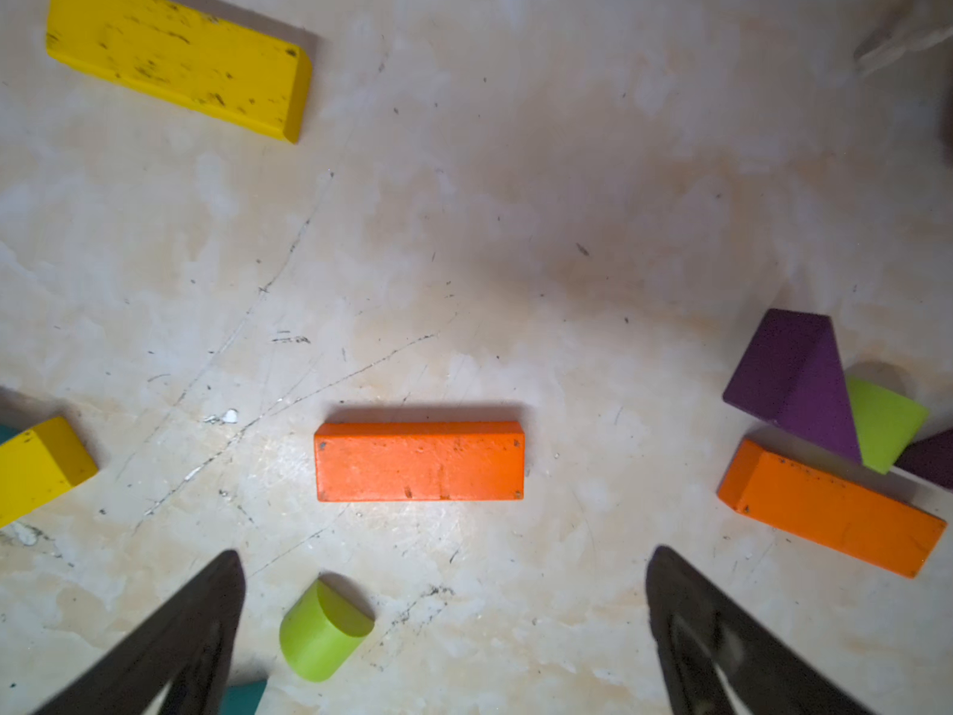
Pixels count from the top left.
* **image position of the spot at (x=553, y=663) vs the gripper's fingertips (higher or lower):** lower
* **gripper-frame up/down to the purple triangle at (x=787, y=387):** 0.3 centimetres up
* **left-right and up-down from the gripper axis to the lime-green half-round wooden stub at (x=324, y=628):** 5.0 centimetres to the left; 10.2 centimetres down
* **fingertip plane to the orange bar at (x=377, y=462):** 7.4 centimetres
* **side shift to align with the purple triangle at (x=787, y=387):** 14.0 centimetres to the right
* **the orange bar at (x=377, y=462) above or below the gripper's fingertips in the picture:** above
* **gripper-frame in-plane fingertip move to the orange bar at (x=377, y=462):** 2.5 centimetres to the left; 3.1 centimetres down
